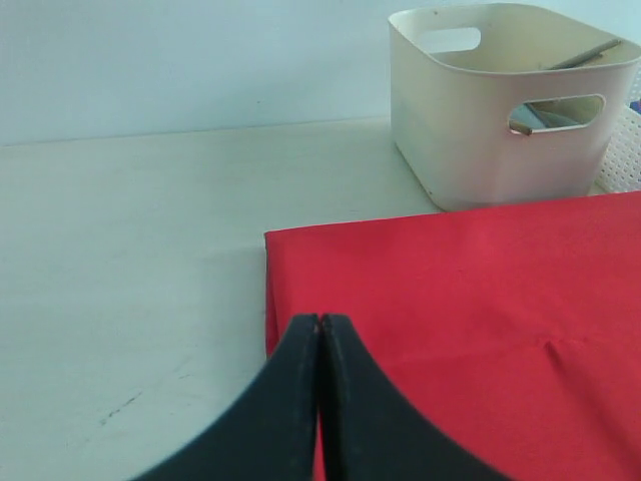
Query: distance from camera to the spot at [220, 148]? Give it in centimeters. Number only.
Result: 61.9
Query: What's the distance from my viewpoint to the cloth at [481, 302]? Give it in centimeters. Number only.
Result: 36.4
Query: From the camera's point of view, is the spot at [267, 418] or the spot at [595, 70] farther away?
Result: spot at [595, 70]
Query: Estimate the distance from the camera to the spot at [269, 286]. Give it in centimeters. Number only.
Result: 39.4
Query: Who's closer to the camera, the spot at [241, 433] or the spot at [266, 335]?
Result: spot at [241, 433]
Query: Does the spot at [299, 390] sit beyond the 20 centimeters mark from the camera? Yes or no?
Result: No.
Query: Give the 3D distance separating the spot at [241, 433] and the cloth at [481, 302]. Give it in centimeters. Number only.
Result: 32.4
